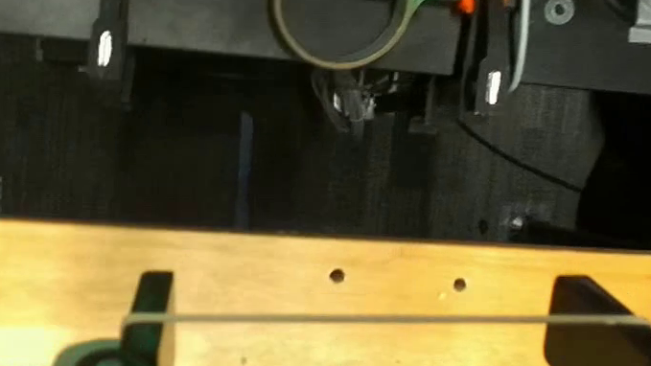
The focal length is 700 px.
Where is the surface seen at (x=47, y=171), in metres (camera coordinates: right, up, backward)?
(-0.499, 0.022, -1.213)

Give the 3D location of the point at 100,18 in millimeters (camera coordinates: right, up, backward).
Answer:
(-130, 96, -396)

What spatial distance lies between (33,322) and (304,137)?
90.4cm

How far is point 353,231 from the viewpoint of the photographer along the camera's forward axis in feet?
4.33

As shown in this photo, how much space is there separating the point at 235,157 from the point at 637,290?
0.87 m

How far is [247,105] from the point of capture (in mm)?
1271

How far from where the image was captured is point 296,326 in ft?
1.47

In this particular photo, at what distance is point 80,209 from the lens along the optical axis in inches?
48.35

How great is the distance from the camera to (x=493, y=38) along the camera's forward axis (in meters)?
0.44

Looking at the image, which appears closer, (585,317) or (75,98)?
(585,317)

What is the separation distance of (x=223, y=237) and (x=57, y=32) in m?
0.17

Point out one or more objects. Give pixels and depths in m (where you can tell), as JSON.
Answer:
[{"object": "thin pale rubber band", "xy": [362, 319]}, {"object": "tape roll", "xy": [277, 4], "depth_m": 0.438}]

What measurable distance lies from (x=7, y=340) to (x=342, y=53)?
279 mm

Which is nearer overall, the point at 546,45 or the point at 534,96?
the point at 546,45

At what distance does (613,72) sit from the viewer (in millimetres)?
491

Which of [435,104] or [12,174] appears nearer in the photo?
[435,104]

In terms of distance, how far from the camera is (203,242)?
43.5cm

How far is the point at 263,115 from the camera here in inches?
50.31
